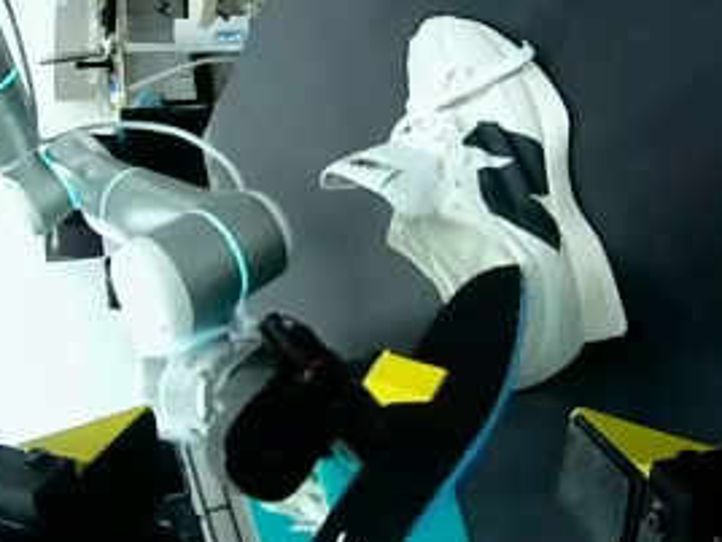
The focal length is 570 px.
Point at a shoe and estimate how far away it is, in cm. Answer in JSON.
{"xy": [472, 179], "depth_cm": 36.0}
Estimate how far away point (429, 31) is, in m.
0.432
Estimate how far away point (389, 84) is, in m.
0.579
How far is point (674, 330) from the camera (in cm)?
32.0
